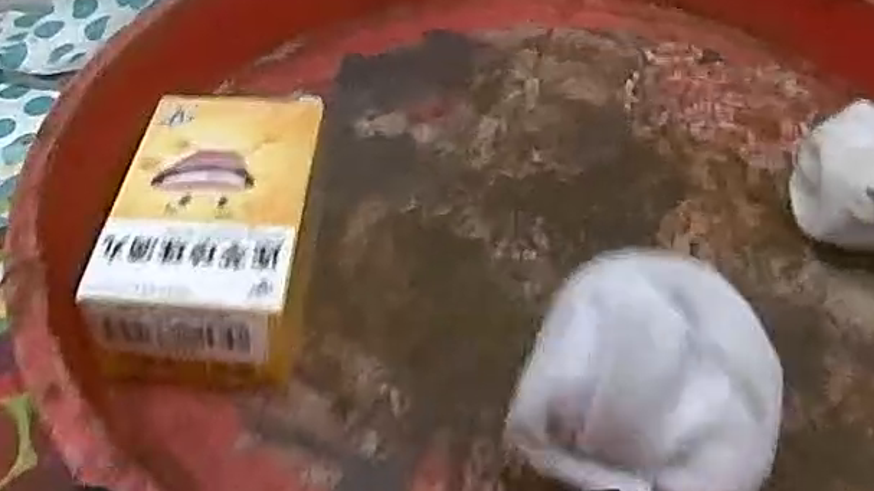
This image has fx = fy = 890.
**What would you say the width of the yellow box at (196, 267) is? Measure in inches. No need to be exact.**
It measures about 2 inches.

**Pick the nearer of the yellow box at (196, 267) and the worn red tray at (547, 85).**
I'd say the yellow box.

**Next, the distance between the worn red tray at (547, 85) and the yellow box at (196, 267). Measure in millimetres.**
It comes to 166 millimetres.

